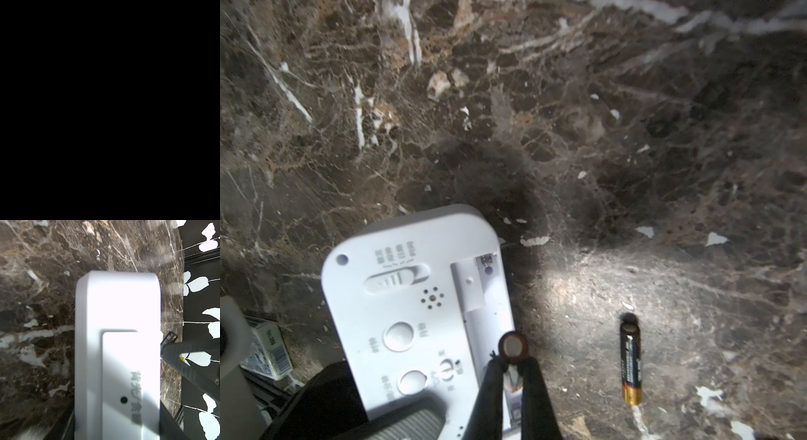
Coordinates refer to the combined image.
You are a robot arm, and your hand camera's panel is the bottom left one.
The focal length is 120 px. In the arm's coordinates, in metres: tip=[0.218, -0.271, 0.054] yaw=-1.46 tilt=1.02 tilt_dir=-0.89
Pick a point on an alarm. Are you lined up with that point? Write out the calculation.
Alarm: at (117, 326)
Going straight down, the gripper lands at: (78, 383)
Gap right in the image ≈ -0.024 m, ignoring height (the point only appears right of the landing spot because of the viewpoint)
Gap up in the image ≈ 0.050 m
Image right, in the arm's axes = (cos(yaw), sin(yaw)) = (cos(-1.46), sin(-1.46)) = (0.111, -0.994)
Image up, in the arm's axes = (-sin(yaw), cos(yaw)) = (0.994, 0.111)
Move = gap right × image right + gap up × image up = -0.024 × (0.111, -0.994) + 0.050 × (0.994, 0.111) = (0.047, 0.029) m
Target = tip + move = (0.218, -0.271) + (0.047, 0.029) = (0.265, -0.242) m
Length of the move = √(0.047² + 0.029²) = 0.055 m
Lined up (within 0.02 m)? 0.055 ≥ 0.02, so no
